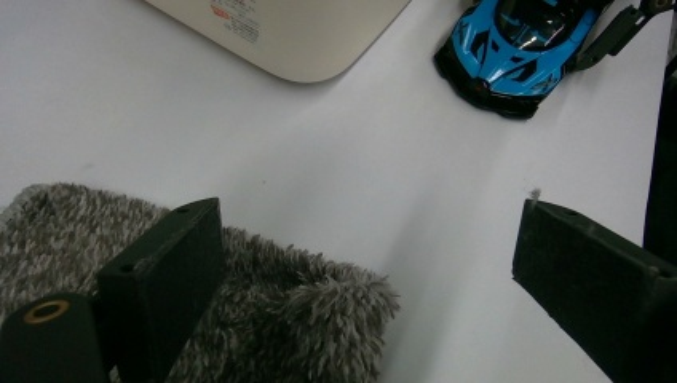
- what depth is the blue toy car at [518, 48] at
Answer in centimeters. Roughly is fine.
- 19 cm
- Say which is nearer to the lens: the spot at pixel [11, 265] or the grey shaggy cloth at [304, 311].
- the grey shaggy cloth at [304, 311]
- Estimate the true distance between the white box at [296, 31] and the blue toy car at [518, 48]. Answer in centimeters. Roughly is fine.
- 13 cm
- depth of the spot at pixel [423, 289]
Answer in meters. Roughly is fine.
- 0.16 m
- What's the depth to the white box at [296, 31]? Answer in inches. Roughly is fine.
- 6 in
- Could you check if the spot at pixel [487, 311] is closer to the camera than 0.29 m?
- yes
